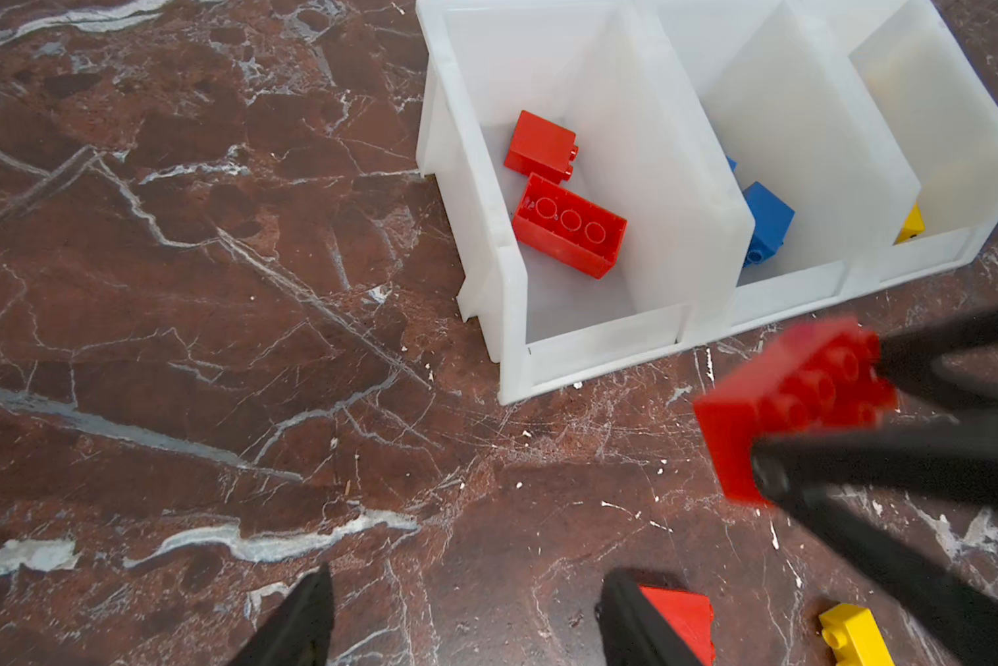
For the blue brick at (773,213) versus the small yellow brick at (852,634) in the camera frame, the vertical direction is up.
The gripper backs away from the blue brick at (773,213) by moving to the left.
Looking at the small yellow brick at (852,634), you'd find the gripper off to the left in this shot.
